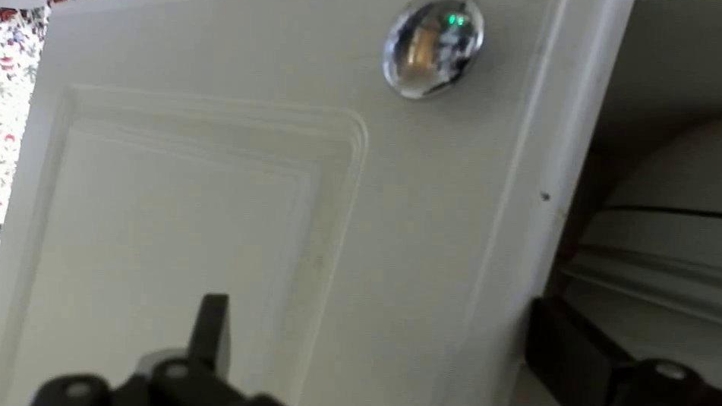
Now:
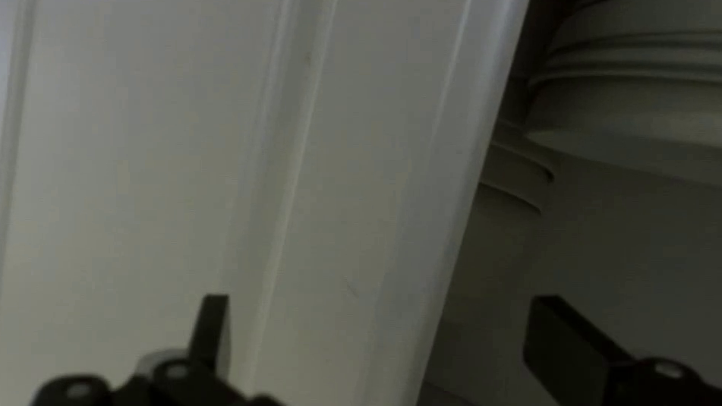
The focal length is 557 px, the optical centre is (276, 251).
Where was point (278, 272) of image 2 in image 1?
out of view
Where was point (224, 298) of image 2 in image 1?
on the gripper
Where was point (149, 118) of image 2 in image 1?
[157, 284]
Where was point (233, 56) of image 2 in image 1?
[241, 243]
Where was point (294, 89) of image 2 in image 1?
[298, 294]
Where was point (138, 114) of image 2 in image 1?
[147, 276]
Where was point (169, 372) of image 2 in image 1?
on the gripper
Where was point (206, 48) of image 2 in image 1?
[216, 229]
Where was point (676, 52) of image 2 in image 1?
[715, 290]
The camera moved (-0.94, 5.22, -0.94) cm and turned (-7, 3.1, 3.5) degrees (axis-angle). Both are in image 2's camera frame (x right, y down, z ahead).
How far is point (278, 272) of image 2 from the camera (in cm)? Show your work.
In image 1: out of view, so can't triangulate
Estimated depth: about 21.5 cm
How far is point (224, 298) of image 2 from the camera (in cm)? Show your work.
In image 1: it moves with the camera, so can't triangulate
Estimated depth: about 15.2 cm
